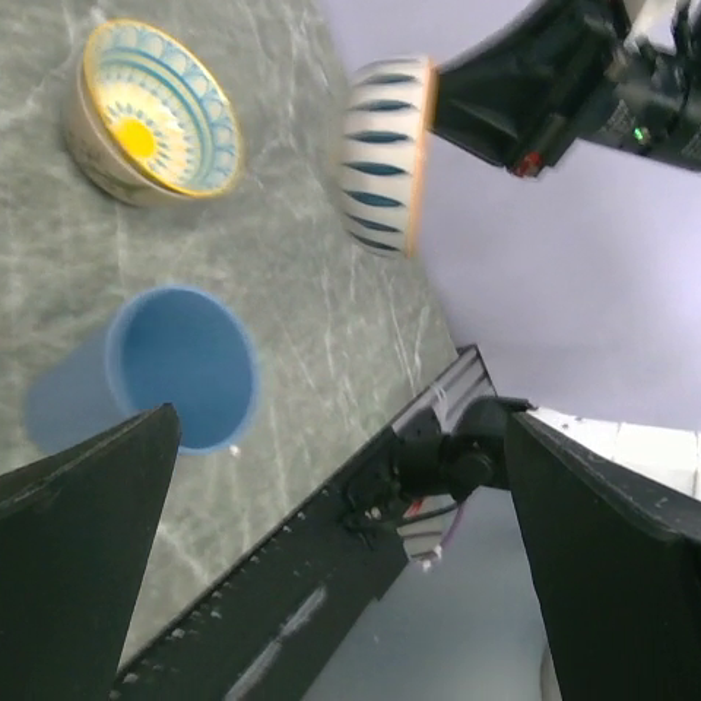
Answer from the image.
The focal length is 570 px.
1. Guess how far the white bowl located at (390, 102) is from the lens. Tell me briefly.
The depth of the white bowl located at (390, 102) is 10.7 in.
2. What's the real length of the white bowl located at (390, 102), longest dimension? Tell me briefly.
From one end to the other, the white bowl located at (390, 102) is roughly 3.8 in.
